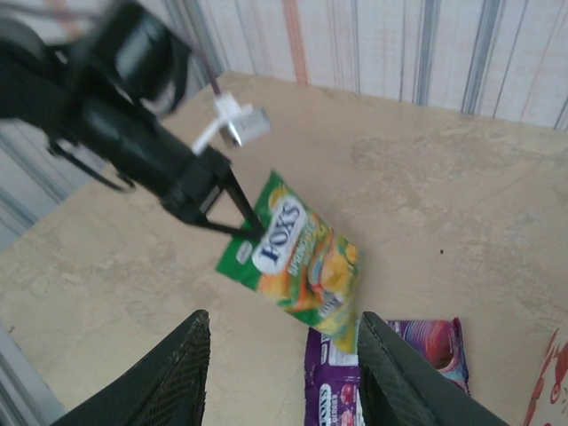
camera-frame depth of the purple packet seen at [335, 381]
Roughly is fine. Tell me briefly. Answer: Around 351 mm.
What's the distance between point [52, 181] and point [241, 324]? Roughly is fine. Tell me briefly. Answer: Just about 558 mm.
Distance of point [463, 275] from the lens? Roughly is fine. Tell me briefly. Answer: Maybe 418 mm.
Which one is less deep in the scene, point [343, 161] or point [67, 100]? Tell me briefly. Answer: Point [67, 100], I think.
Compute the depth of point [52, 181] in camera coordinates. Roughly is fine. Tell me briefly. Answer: Looks like 728 mm.
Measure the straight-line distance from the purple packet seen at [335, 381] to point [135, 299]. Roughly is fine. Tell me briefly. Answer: About 307 mm.
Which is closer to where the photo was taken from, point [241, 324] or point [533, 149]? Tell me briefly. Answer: Should be point [241, 324].
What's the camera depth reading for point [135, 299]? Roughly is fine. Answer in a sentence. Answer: That's 499 mm.
